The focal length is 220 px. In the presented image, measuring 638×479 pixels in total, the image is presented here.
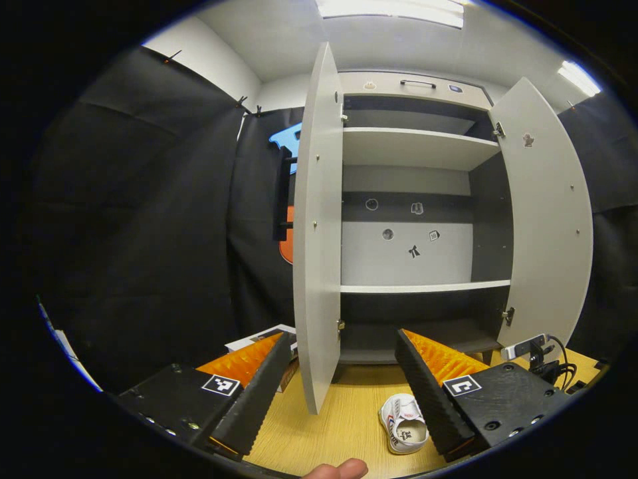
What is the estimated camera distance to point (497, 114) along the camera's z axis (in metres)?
0.342

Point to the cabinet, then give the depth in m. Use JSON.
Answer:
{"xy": [418, 219], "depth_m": 0.694}

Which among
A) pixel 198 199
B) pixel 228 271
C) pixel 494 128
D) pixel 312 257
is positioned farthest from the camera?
pixel 228 271

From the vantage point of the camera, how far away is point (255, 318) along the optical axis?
0.966 m

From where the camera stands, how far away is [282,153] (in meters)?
0.267

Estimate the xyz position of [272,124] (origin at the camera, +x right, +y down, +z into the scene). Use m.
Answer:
(-0.296, -0.758, 1.055)

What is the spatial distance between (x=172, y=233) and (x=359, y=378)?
2.760ft

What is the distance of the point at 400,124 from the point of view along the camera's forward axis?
2.057ft

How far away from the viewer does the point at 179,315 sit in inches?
25.86

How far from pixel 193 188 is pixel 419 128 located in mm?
935

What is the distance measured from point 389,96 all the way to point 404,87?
0.234 ft

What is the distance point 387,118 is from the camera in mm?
604

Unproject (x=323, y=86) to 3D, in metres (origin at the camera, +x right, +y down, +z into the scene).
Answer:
(-0.006, -0.286, 0.266)

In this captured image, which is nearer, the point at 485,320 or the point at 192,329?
the point at 485,320

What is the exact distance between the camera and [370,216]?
0.736 metres

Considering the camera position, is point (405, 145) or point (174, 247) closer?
point (405, 145)

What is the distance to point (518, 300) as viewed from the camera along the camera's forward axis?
32.0 centimetres
